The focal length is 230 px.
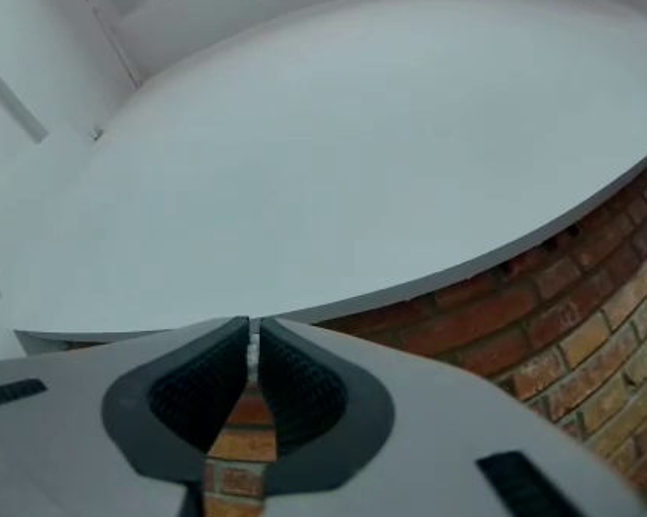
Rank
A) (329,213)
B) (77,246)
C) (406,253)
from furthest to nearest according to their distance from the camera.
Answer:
(77,246)
(329,213)
(406,253)

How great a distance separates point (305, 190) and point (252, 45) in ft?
3.115

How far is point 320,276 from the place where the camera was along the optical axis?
0.879 feet

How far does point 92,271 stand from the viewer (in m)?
0.314

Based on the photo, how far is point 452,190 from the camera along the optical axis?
0.943 feet

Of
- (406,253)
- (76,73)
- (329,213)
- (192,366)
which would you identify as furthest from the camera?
(76,73)

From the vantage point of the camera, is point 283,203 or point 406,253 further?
point 283,203

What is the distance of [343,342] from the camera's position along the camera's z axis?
9.3 centimetres

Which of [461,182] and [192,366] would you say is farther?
[461,182]

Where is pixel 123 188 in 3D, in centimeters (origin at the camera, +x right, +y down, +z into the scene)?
(-48.0, -15.4, 40.9)

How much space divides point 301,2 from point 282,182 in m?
1.525

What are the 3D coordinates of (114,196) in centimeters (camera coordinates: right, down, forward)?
(-50.5, -13.4, 40.5)

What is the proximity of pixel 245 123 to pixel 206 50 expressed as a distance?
1.148m

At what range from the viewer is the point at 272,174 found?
1.130 ft

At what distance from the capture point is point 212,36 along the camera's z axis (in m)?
0.909

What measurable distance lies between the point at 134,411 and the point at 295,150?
388 mm

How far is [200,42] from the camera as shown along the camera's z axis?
912 millimetres

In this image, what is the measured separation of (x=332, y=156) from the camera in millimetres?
341

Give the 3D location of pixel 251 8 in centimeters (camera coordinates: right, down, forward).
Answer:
(-33.3, -147.8, 84.7)

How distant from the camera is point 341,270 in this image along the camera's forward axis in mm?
267

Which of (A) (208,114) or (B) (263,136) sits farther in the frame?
(A) (208,114)

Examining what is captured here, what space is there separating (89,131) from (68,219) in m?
0.636

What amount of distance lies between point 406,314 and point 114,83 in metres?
1.698
